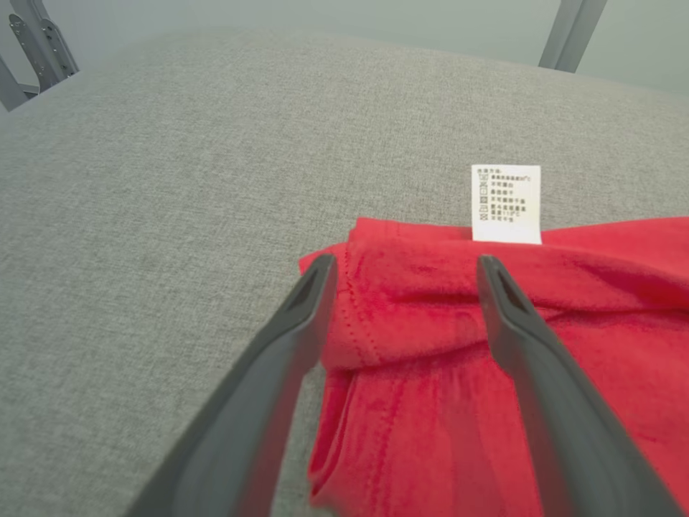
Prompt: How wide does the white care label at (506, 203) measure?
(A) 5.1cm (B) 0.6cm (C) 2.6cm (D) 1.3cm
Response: C

